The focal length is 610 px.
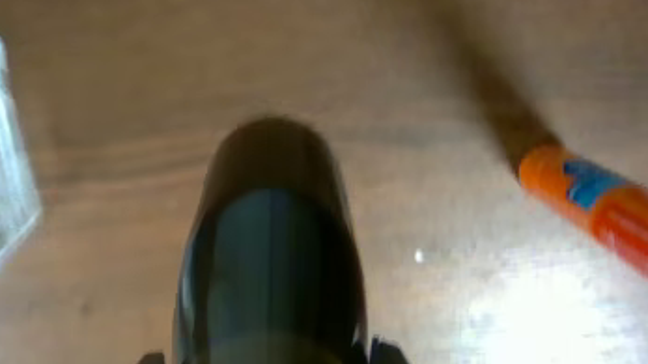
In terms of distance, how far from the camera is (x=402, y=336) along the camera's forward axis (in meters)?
0.342

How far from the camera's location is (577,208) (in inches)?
10.35

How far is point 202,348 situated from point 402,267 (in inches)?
10.02

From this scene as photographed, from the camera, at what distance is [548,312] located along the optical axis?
345 mm

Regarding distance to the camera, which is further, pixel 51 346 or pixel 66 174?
pixel 51 346

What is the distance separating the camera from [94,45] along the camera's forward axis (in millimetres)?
283

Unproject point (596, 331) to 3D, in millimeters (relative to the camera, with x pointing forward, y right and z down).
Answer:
(351, 143, 80)

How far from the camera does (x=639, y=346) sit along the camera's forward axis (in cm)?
35.5

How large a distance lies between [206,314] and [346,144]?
0.226 meters

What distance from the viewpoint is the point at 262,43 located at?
290mm

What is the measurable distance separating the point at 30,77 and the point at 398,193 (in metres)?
0.195

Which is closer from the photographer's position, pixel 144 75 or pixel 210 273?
pixel 210 273

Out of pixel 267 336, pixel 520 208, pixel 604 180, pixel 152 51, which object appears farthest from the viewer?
pixel 520 208

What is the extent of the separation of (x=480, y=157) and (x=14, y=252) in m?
0.250

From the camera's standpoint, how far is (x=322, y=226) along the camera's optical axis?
106 millimetres

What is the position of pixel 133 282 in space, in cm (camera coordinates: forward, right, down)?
(32.0, -10.4, 5.5)

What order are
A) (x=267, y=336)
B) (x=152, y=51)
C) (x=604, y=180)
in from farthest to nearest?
(x=152, y=51) > (x=604, y=180) > (x=267, y=336)

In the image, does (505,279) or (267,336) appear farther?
(505,279)

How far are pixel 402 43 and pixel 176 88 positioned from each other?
0.112 m

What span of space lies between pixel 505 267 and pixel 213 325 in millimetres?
273

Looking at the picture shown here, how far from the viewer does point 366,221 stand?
321 mm

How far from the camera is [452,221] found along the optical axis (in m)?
0.325

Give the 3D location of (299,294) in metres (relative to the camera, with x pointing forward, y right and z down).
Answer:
(0.091, -0.004, 0.017)
